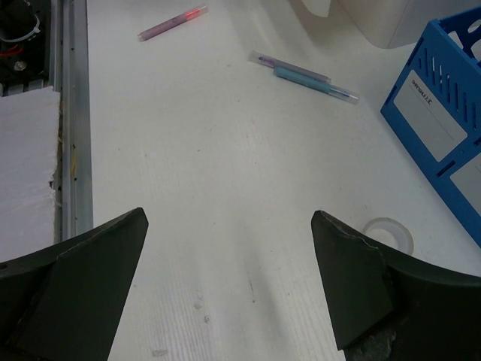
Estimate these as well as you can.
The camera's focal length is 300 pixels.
**sideways offset the purple pen near (289, 65) vs gripper**
About 71 millimeters to the right, I think.

**The blue pen near (312, 80), left of the hand or right of it?**
Right, as far as I can tell.

